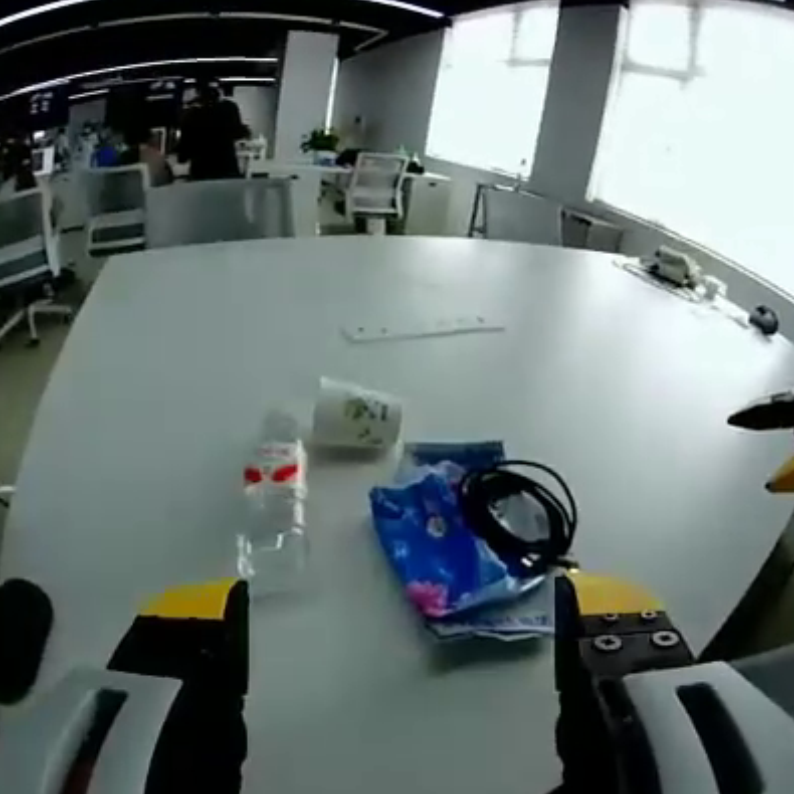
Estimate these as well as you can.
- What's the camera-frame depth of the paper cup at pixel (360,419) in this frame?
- 39.2 cm
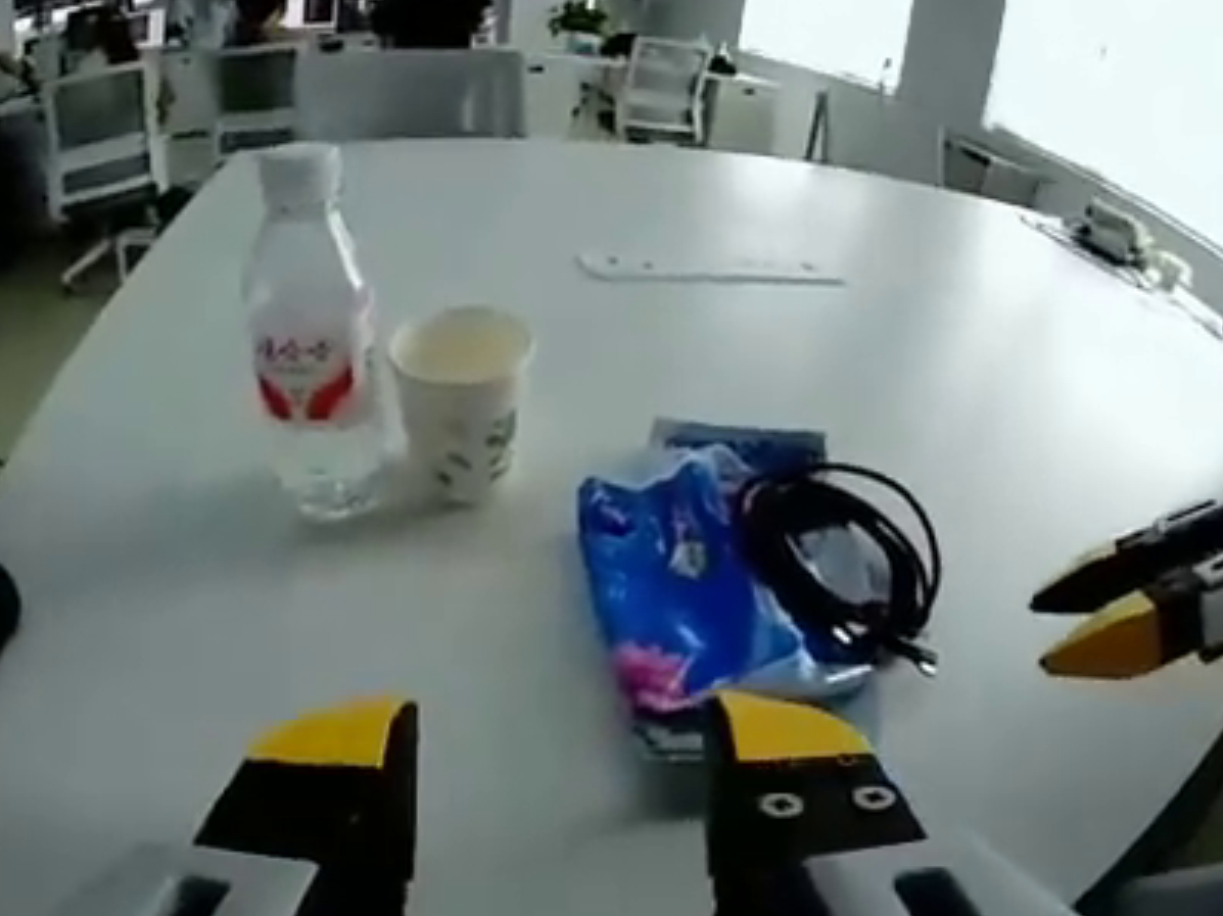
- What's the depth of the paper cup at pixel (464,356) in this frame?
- 30.9 cm
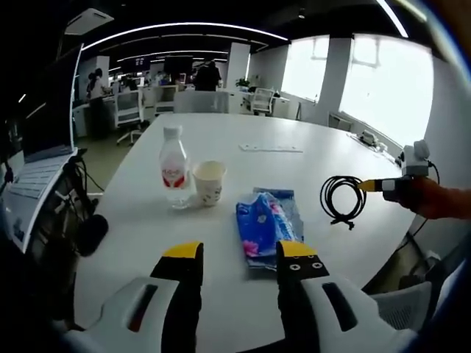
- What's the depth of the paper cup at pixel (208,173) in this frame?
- 31.9 cm
